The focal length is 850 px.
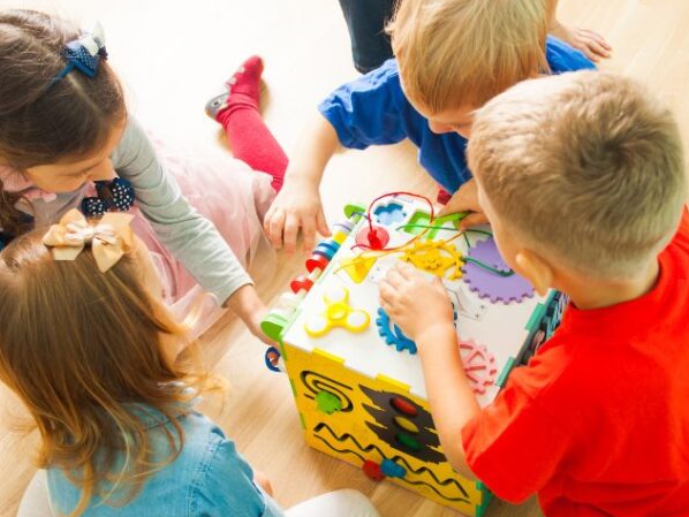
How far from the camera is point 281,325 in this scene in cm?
102

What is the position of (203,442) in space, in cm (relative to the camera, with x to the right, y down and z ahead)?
(-14, 19, 88)

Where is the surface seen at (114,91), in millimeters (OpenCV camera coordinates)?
(-252, -183, 956)

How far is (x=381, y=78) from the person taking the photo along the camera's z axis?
1139 mm

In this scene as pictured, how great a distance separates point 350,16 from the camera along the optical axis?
4.78 feet

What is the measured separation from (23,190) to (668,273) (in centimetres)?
77

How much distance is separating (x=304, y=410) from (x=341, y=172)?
51 centimetres

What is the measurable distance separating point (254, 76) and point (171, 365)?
869 mm

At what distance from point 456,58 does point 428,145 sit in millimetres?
307

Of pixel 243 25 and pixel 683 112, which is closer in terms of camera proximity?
pixel 683 112

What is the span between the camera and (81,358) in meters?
0.80

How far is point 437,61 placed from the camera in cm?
89

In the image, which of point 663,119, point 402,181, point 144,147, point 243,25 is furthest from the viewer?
point 243,25

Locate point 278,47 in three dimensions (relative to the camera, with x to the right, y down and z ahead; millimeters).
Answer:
(-130, -418, 1712)

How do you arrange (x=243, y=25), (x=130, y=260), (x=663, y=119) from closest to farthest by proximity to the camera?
(x=663, y=119), (x=130, y=260), (x=243, y=25)

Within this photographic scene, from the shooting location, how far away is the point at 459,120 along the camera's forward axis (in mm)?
954

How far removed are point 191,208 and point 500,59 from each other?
1.74 ft

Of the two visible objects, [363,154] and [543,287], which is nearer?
[543,287]

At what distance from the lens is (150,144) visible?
1176mm

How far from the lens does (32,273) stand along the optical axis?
0.78 metres

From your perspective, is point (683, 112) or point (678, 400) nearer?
point (678, 400)

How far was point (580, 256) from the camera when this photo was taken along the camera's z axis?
0.67 m

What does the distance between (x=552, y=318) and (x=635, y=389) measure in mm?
340
